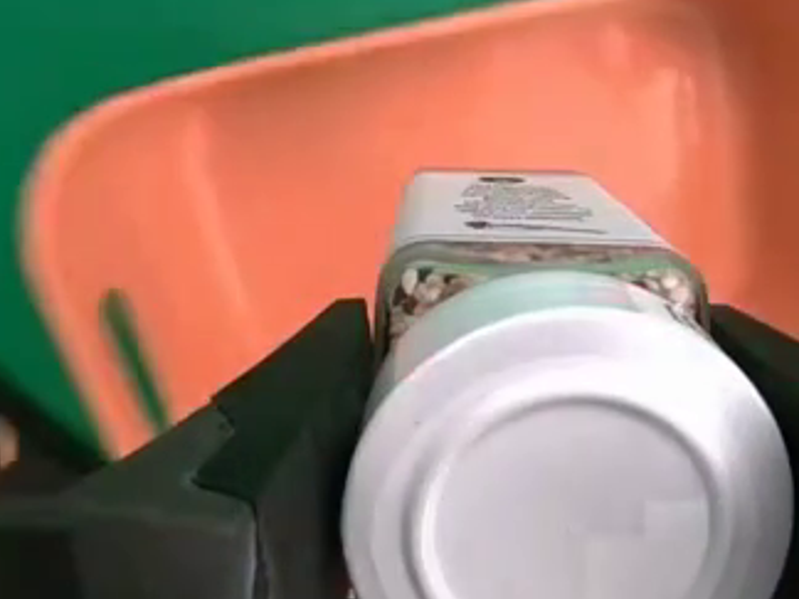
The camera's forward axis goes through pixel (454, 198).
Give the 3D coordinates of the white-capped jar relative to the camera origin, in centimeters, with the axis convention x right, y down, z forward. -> [0.9, 2.5, 7.4]
